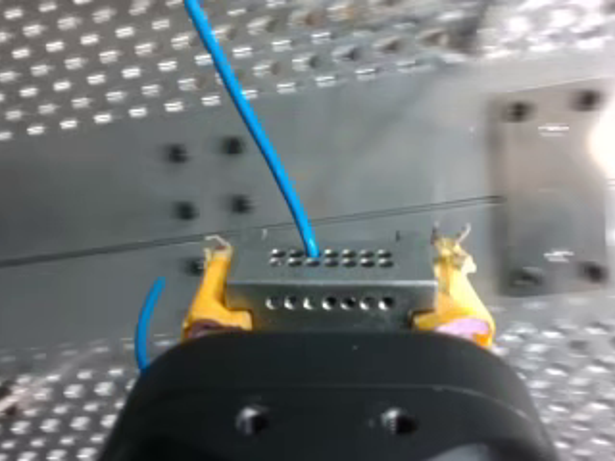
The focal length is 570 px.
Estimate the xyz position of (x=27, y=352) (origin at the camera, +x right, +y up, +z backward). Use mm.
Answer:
(-164, -72, -346)

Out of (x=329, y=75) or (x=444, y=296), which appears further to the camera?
(x=329, y=75)

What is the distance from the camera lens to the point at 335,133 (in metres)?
0.288

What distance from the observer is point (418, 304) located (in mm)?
127

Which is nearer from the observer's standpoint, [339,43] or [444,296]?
[444,296]

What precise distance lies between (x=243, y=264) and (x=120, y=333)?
0.223 meters

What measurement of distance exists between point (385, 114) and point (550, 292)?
0.120m

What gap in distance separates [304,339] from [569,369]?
24.5 cm

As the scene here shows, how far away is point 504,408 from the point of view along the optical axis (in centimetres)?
7.7

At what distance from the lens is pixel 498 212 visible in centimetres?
28.0

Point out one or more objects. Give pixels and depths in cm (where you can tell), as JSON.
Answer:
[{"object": "connector", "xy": [327, 289], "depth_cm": 12.7}, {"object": "cable", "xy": [283, 187]}]

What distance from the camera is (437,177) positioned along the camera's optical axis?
28.2 centimetres

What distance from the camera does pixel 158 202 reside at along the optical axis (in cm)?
31.3

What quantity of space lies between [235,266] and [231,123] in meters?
0.176

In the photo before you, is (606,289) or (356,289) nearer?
(356,289)

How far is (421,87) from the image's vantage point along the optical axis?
0.276 m

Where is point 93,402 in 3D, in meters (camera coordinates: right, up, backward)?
(-0.126, -0.101, -0.343)

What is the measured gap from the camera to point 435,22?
27.0cm
